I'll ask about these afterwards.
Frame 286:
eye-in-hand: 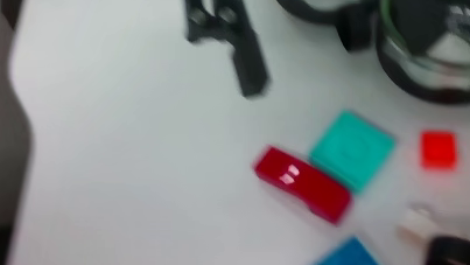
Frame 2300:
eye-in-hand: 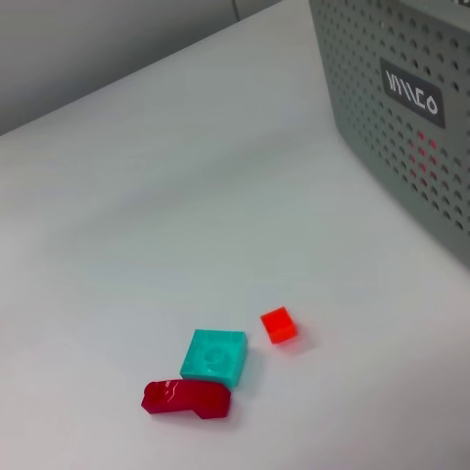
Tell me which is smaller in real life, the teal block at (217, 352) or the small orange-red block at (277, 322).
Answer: The small orange-red block.
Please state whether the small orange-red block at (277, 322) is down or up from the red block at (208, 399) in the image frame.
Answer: Up.
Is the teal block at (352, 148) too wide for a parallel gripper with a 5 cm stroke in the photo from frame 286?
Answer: No.
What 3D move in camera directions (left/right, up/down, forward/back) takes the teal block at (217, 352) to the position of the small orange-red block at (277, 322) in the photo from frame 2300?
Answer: 3.4 cm to the right / 1.7 cm up / 0.0 cm back.
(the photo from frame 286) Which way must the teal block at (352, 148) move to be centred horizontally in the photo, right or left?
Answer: Left.
